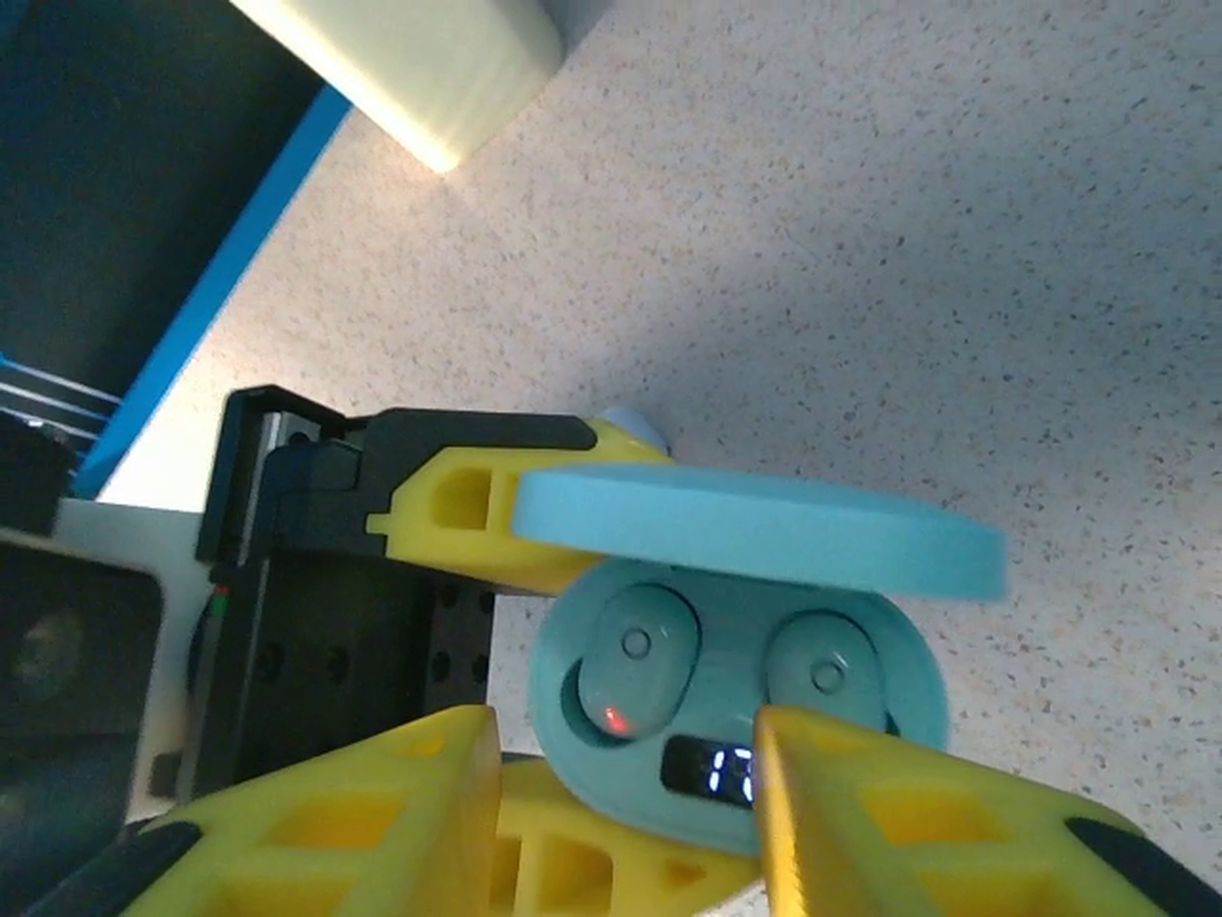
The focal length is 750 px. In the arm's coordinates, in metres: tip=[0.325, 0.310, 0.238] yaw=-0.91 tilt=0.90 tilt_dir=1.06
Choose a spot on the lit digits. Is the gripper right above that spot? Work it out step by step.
Lit digits: at (716, 770)
Where the gripper would land: (661, 742)
Gap right in the image ≈ 0.006 m
Gap up in the image ≈ -0.004 m
Image right, in the arm's axes = (cos(yaw), sin(yaw)) = (cos(-0.91), sin(-0.91)) = (0.614, -0.790)
Image up, in the arm's axes = (-sin(yaw), cos(yaw)) = (0.790, 0.614)
Move = gap right × image right + gap up × image up = 0.006 × (0.614, -0.790) + (-0.004) × (0.790, 0.614) = (0.001, -0.007) m
Goal = tip + move = (0.325, 0.310) + (0.001, -0.007) = (0.326, 0.303) m
Distance to move = √(0.001² + (-0.007)²) = 0.007 m
Lined up (within 0.02 m)? 0.007 < 0.02, so yes
